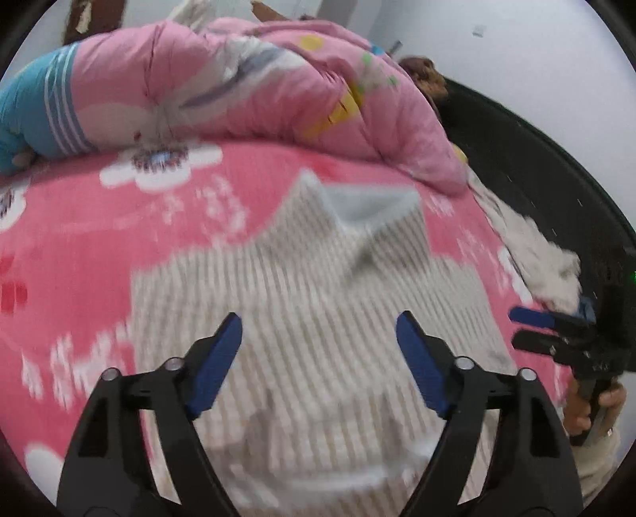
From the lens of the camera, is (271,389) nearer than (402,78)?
Yes

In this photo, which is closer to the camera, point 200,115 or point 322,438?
point 322,438

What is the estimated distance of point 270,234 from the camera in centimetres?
26.4

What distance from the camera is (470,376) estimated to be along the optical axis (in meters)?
0.062

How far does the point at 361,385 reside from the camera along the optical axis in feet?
0.564

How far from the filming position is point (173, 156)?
0.396 meters

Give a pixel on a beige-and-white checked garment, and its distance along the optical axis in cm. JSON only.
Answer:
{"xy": [318, 302], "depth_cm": 22.1}

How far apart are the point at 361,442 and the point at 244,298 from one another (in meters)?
0.158

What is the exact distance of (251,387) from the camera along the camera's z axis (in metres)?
0.157

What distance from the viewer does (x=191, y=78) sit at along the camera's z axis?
33.7 centimetres

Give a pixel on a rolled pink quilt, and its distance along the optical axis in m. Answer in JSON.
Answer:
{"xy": [258, 87], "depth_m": 0.411}

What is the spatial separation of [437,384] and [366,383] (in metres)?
0.123

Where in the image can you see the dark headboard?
[557, 179]

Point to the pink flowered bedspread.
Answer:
(87, 238)

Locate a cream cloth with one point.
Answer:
(545, 262)

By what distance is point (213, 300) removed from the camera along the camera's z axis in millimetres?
194

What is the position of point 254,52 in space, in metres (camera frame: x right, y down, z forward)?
(-0.138, -0.420, 0.368)

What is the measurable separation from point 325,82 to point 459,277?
0.469m

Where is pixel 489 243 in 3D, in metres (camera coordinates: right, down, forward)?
(0.451, -0.029, 0.538)

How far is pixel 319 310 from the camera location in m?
0.215

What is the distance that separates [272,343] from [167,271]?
4.49 inches

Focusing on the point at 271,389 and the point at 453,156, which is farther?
the point at 453,156
